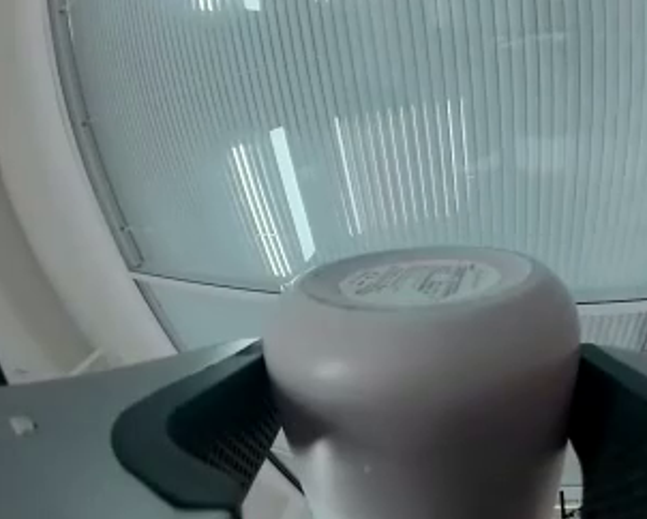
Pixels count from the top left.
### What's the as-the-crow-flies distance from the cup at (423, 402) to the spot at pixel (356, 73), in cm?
60.6 cm

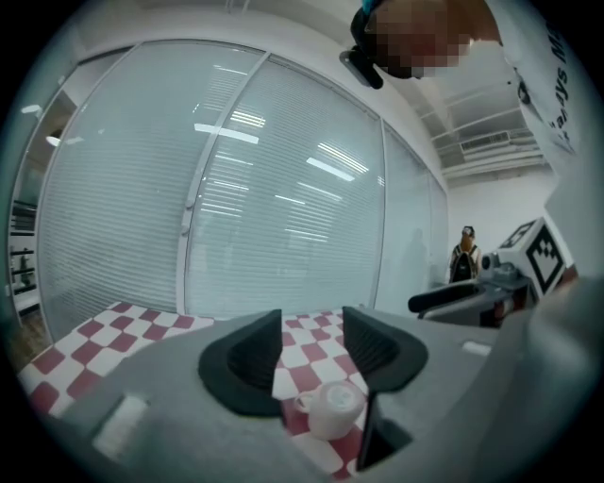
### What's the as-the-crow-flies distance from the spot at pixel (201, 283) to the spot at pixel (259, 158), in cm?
61.4 cm

